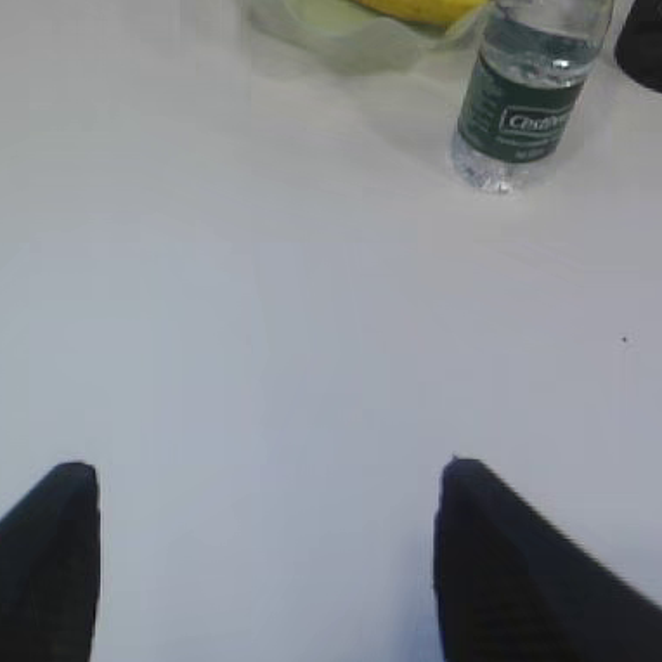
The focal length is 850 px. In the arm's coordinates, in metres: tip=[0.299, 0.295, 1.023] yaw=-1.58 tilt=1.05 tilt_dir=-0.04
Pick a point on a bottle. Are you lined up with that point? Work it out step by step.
Bottle: pixel (546, 26)
Going straight down, the gripper lands: below the image
Gap right in the image: about 0.150 m
Gap up in the image: about 0.325 m
Image right, in the arm's axes = (cos(yaw), sin(yaw)) = (cos(-1.58), sin(-1.58)) = (-0.009, -1.000)
Image up, in the arm's axes = (-sin(yaw), cos(yaw)) = (1.000, -0.009)
Move = gap right * image right + gap up * image up = 0.150 * (-0.009, -1.000) + 0.325 * (1.000, -0.009) = (0.324, -0.153) m
Goal = tip + move = (0.299, 0.295) + (0.324, -0.153) = (0.623, 0.142) m
Distance to move = sqrt(0.324^2 + (-0.153)^2) = 0.358 m
Lined up (within 0.02 m)? 0.358 >= 0.02, so no
